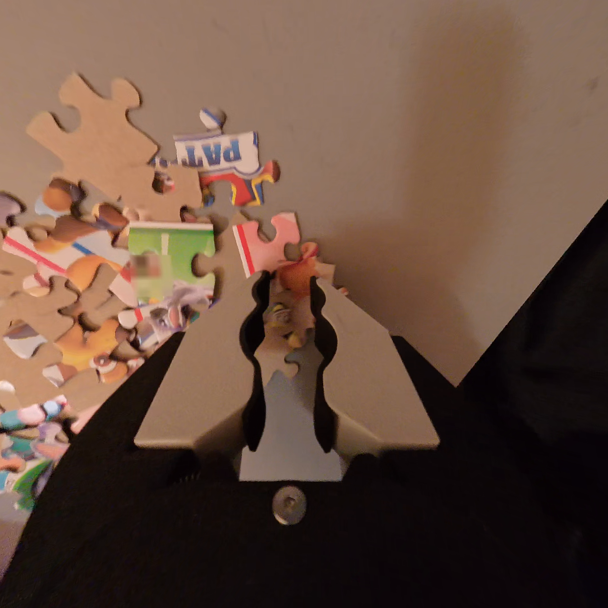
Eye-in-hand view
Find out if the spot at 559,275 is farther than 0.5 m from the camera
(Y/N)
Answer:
N.
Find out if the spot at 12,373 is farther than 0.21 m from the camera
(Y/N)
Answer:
N.
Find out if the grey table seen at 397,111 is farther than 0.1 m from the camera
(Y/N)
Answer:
Y.
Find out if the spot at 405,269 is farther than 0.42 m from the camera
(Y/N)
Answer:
N.
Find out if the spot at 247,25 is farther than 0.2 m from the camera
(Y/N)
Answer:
N.
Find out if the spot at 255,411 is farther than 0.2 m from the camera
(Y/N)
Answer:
N.
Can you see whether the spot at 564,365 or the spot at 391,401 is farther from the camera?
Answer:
The spot at 564,365.
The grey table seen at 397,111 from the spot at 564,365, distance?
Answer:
0.232 m.
